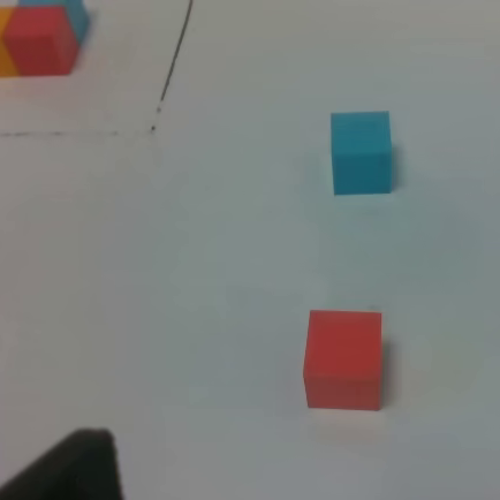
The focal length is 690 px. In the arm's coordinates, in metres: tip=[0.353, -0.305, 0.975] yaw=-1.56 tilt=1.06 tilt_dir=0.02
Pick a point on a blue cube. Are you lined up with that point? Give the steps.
Blue cube: pixel (360, 151)
Going straight down, the gripper lands: below the picture
Offset right in the picture ≈ 0.010 m
Offset up in the picture ≈ 0.290 m
Picture right, in the arm's axes = (cos(yaw), sin(yaw)) = (cos(-1.56), sin(-1.56)) = (0.011, -1.000)
Picture up, in the arm's axes = (-sin(yaw), cos(yaw)) = (1.000, 0.011)
Move = offset right · picture right + offset up · picture up = 0.010 · (0.011, -1.000) + 0.290 · (1.000, 0.011) = (0.290, -0.007) m
Goal = tip + move = (0.353, -0.305) + (0.290, -0.007) = (0.643, -0.312) m
Length of the move = √(0.290² + (-0.007)²) = 0.290 m
Lined up (within 0.02 m)? 0.290 ≥ 0.02, so no
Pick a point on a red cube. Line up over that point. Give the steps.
Red cube: pixel (345, 358)
Going straight down, the gripper lands: below the picture
Offset right in the picture ≈ -0.003 m
Offset up in the picture ≈ 0.134 m
Picture right, in the arm's axes = (cos(yaw), sin(yaw)) = (cos(-1.56), sin(-1.56)) = (0.011, -1.000)
Picture up, in the arm's axes = (-sin(yaw), cos(yaw)) = (1.000, 0.011)
Move = offset right · picture right + offset up · picture up = -0.003 · (0.011, -1.000) + 0.134 · (1.000, 0.011) = (0.134, 0.004) m
Goal = tip + move = (0.353, -0.305) + (0.134, 0.004) = (0.487, -0.301) m
Length of the move = √(0.134² + 0.004²) = 0.134 m
Lined up before moving (within 0.02 m)? 0.134 ≥ 0.02, so no
